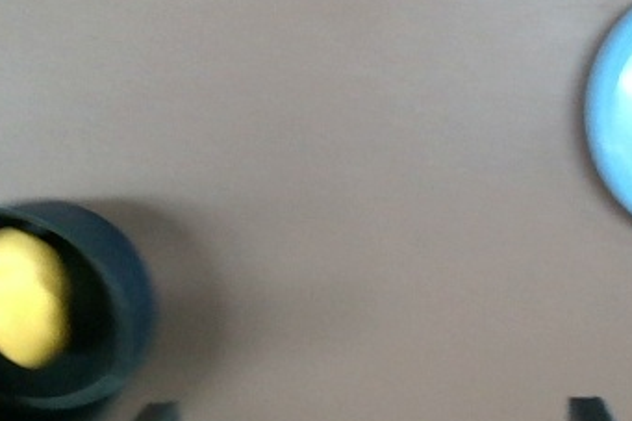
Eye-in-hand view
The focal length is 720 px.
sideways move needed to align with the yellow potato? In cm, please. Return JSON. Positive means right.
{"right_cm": -25.5}

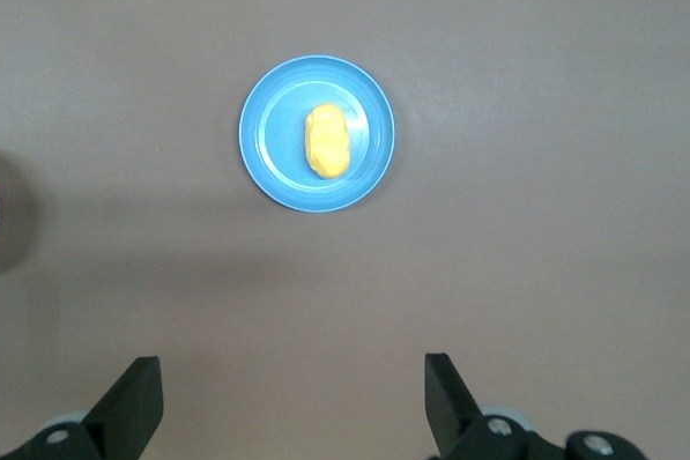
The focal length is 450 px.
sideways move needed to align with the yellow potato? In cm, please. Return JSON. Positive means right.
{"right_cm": 1.9}

